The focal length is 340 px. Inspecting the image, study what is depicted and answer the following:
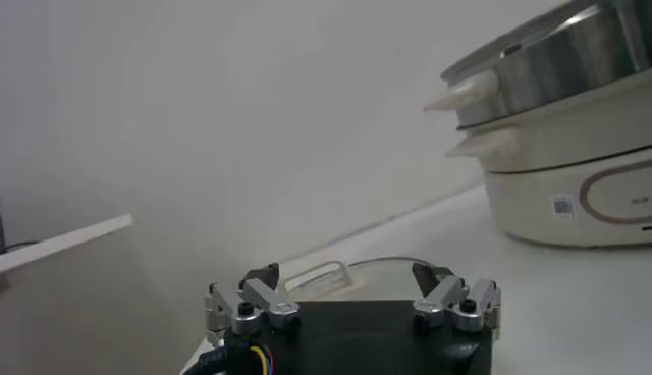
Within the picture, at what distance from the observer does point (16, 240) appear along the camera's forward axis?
76.0 centimetres

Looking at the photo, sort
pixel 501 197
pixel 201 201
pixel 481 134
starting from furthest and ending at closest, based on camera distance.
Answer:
pixel 201 201 > pixel 501 197 > pixel 481 134

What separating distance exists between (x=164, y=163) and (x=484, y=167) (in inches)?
25.17

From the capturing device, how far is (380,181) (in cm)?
72.8

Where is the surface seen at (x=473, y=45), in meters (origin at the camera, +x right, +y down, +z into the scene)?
(0.297, -0.299, 0.685)

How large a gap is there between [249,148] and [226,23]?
0.259 m

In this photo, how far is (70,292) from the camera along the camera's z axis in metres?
0.774

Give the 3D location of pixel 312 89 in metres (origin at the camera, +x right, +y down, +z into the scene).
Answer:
(-0.036, -0.213, 0.704)

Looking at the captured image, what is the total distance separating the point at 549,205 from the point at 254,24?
0.630m

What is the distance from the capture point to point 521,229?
0.370 m

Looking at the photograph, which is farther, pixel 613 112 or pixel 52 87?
pixel 52 87

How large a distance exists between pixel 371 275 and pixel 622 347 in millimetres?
295

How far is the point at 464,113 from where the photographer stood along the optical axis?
0.385 m

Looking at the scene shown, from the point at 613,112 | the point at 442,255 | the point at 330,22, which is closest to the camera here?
the point at 613,112

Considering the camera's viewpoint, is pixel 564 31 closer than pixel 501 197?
Yes

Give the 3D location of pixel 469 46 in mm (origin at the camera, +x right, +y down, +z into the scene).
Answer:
(289, -297, 685)

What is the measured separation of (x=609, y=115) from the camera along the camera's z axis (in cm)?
26.5

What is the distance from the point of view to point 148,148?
726 mm

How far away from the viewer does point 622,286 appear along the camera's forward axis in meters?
0.261

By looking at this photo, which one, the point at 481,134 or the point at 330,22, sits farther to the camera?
the point at 330,22

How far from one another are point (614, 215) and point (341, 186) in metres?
0.499

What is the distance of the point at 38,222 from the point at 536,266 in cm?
96.8

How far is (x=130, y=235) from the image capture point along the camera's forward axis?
75.4 centimetres
